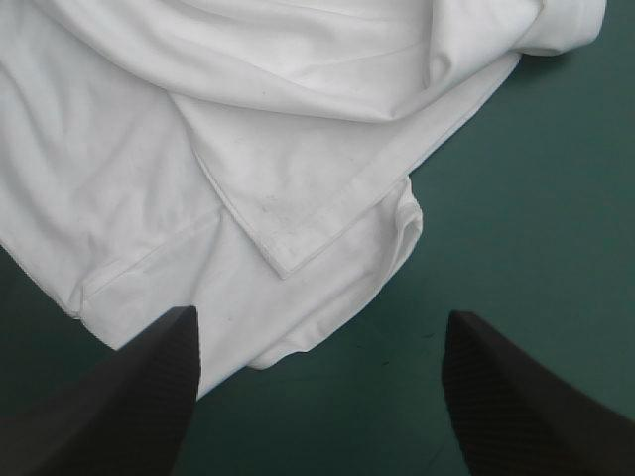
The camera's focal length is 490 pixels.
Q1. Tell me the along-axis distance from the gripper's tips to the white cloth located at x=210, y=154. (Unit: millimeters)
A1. 224

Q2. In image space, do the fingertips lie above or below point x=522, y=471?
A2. above

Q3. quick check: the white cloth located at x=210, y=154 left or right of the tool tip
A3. left

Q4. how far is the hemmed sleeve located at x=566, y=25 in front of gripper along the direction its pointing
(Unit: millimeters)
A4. 244

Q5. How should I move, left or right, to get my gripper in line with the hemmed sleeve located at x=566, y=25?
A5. right

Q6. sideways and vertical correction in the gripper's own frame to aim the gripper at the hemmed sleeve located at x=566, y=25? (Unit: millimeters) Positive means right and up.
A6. (161, 75)

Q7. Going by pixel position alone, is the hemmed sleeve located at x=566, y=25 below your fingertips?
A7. no

